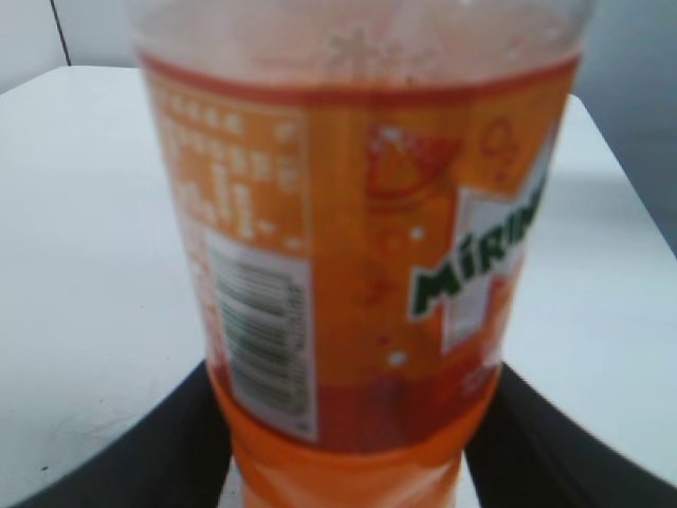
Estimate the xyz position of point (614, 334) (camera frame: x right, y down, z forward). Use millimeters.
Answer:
(131, 47, 250)

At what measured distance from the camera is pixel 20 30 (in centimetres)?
59.1

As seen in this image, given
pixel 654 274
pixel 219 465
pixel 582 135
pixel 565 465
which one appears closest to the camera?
pixel 565 465

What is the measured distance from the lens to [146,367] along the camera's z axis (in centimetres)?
23.4

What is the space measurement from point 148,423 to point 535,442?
0.063 metres

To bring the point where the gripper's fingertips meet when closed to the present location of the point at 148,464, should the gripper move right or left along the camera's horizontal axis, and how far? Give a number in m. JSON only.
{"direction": "left", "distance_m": 0.030}

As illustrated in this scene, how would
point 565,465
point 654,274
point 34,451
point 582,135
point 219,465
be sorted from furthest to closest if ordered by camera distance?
point 582,135 > point 654,274 > point 34,451 > point 219,465 > point 565,465

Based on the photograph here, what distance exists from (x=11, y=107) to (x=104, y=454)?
20.99 inches

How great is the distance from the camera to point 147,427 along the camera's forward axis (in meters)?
0.087

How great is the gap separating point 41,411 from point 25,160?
0.266 meters

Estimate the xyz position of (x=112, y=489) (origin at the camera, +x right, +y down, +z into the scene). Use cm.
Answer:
(-3.0, 3.4, 7.0)

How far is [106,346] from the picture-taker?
0.244 metres

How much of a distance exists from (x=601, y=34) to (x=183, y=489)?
553 mm

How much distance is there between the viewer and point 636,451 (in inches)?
7.84

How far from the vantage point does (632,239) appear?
31.6 centimetres

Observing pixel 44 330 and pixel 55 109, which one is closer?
pixel 44 330

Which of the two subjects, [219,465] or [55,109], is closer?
[219,465]

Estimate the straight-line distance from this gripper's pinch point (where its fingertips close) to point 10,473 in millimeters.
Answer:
151

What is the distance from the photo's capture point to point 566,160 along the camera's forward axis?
0.402 m

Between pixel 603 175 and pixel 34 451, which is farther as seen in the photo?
pixel 603 175

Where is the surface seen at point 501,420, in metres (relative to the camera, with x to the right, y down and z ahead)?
(0.029, 0.033, 0.094)

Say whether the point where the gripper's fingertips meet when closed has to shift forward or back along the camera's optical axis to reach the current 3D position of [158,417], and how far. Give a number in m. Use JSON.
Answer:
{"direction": "back", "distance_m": 0.030}

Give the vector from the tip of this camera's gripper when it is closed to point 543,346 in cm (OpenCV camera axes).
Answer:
(9.2, 1.6, 12.3)

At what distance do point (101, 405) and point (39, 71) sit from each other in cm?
55.1

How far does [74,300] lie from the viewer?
0.272 metres

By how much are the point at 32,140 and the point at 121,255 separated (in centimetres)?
20.9

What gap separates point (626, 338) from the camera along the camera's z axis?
9.79 inches
